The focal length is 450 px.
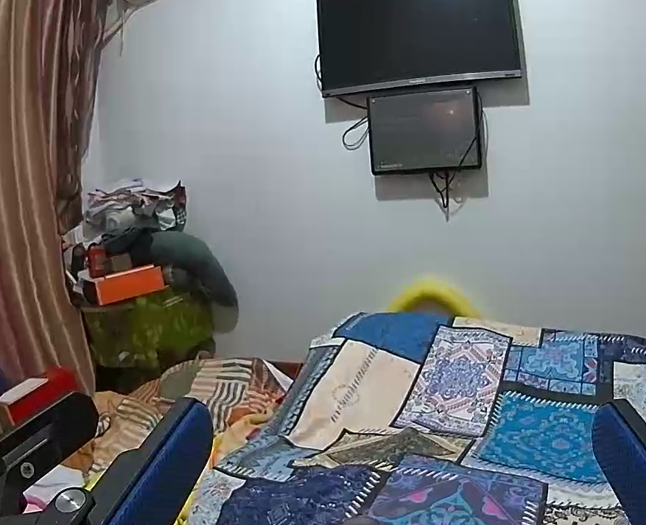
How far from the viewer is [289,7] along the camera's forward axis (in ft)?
5.58

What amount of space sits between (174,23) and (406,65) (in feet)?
4.08

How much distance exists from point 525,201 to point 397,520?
4.331 feet

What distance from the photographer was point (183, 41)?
76.58 inches

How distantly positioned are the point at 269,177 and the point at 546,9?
50.20 inches

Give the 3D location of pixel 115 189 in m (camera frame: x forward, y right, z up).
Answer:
(1.910, -0.957, 0.331)

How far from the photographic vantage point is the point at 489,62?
54.26 inches

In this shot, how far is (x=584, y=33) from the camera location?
127.2 cm

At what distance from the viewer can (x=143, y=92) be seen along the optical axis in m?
2.09

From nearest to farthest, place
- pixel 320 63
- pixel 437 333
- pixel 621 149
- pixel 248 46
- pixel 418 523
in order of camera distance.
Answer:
pixel 418 523 → pixel 437 333 → pixel 621 149 → pixel 320 63 → pixel 248 46

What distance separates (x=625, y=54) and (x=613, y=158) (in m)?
0.40

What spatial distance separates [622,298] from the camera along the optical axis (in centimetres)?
140.1

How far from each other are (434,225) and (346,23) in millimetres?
845

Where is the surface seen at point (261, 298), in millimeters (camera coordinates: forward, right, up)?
(2010, -274, -158)

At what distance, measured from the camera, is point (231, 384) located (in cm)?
126.8

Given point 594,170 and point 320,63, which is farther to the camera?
point 320,63

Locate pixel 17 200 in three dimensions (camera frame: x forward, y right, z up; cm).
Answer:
(168.6, -138.2, 28.0)

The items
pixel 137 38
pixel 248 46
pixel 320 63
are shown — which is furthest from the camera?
pixel 137 38

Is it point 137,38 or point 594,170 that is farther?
point 137,38

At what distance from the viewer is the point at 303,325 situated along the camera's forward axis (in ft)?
6.41

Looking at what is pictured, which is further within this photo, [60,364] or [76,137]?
[76,137]

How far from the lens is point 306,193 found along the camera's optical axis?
182.8 cm

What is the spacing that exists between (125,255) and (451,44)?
4.801 feet
